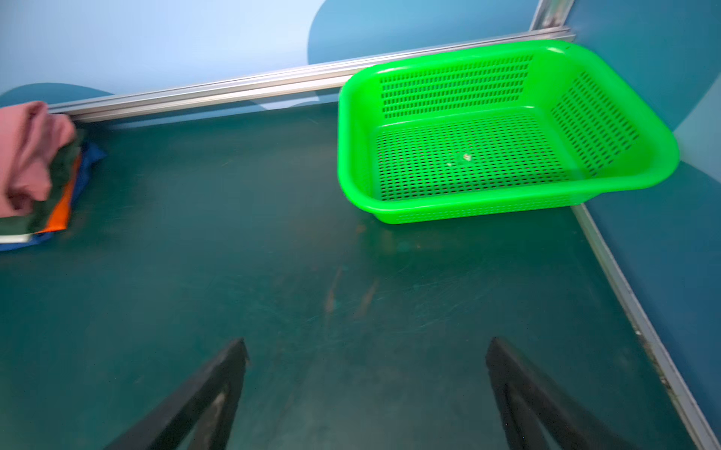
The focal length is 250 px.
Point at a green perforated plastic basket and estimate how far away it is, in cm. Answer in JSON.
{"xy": [509, 127], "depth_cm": 42.5}
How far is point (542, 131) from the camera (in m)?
0.413
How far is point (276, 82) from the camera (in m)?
0.460
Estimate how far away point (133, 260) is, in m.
0.398
